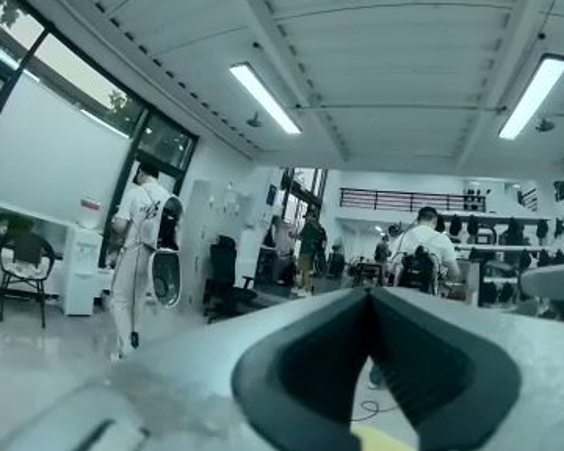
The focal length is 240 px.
Input: I need to know: is the point at [154, 119] over 2 meters from the camera?
Output: yes
Input: The point at [462, 25] is how far from the point at [235, 38]? Report lengths in metres.
Output: 1.96
Input: The point at [251, 144] is further than the point at [328, 49] by how much? Report lengths in metres.
Output: 2.71
Input: the camera and the point at [462, 25] more than 0.4 meters apart?
Output: yes
Input: Which lies at a shorter distance from the camera: the point at [207, 39] or the point at [281, 91]?
Output: point at [207, 39]
Input: What is the depth value of the point at [235, 38]? Report lengths in metres.
Output: 1.80
